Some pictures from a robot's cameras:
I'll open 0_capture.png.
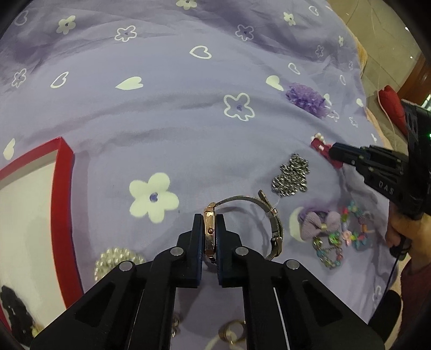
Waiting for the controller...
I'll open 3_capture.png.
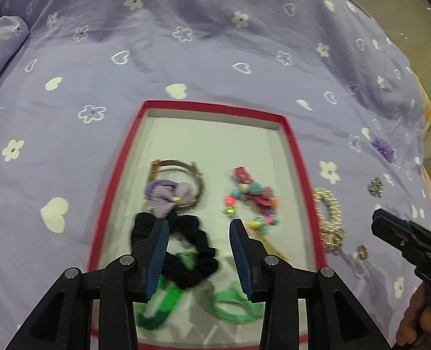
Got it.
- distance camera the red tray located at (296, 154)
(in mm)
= 238
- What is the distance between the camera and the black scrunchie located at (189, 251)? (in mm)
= 161
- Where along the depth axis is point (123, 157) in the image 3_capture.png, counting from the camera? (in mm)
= 193
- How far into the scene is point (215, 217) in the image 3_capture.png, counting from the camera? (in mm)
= 195
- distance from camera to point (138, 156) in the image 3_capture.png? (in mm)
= 221
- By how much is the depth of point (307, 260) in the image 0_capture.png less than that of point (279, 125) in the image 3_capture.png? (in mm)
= 154
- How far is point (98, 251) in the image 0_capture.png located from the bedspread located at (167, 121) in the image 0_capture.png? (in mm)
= 140
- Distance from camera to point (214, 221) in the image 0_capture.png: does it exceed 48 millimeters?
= Yep
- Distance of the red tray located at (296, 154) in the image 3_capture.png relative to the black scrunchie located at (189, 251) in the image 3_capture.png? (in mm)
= 178
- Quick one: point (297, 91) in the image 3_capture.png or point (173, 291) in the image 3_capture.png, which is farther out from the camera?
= point (297, 91) in the image 3_capture.png
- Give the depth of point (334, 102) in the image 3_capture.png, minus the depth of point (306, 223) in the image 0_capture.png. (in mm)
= 255
